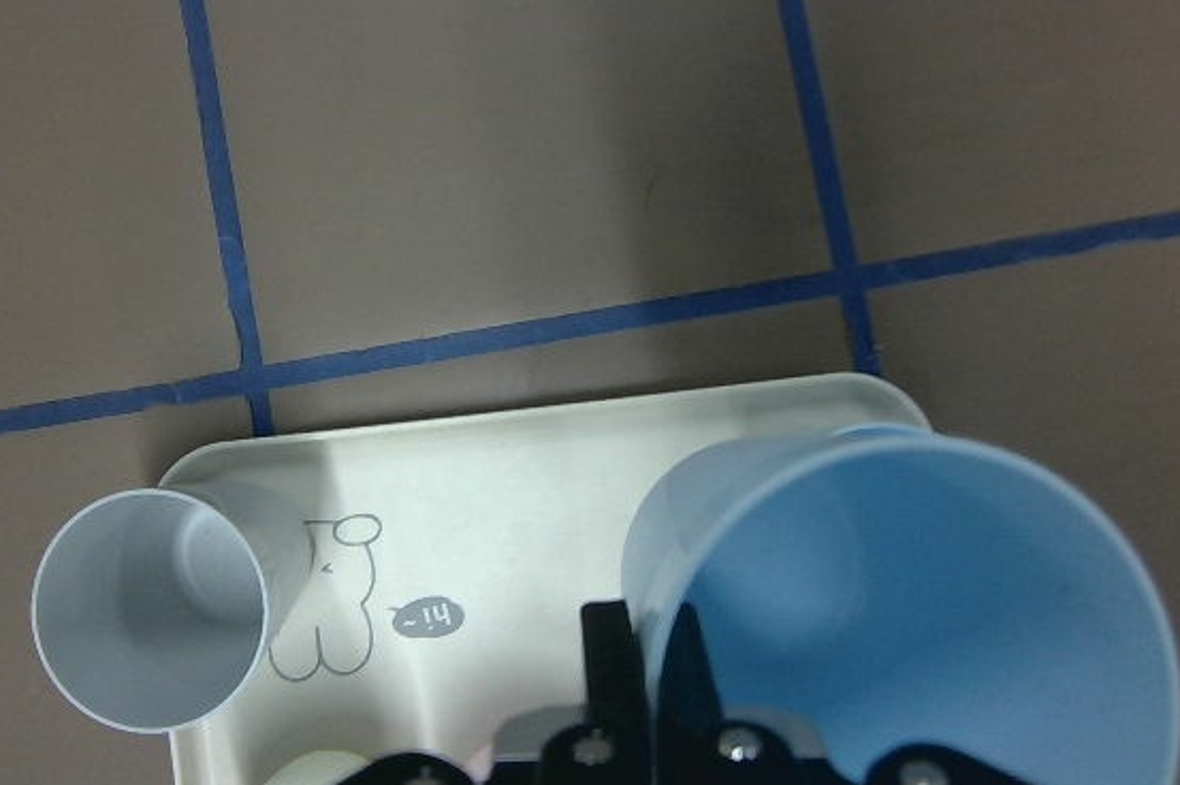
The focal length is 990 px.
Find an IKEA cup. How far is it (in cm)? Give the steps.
Pixel: (163, 587)
Edges: (90, 712), (224, 482)
Apparent size = sqrt((224 - 90)^2 + (712 - 482)^2) = 266 px
Actual size ≈ 8.7 cm
Distance from the camera = focal length * actual size / apparent size = 990 * 8.7 / 266 = 32.4 cm
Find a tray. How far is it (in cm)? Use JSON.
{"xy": [466, 534], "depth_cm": 36.6}
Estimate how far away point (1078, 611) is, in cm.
17.5
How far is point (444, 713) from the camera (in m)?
0.366
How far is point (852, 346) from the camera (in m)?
0.371
